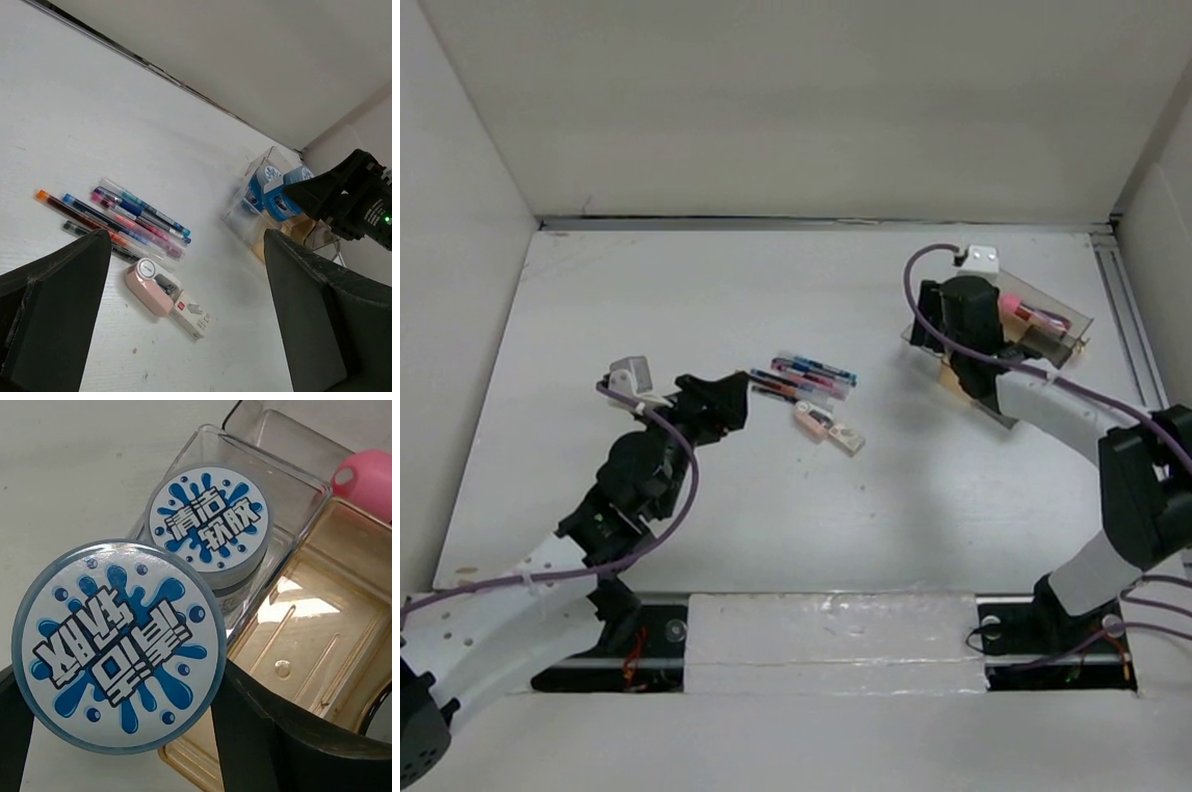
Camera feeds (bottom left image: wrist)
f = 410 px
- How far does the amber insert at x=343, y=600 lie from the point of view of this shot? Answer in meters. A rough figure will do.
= 0.26
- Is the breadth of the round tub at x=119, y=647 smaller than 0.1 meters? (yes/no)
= yes
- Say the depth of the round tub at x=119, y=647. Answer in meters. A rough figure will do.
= 0.12
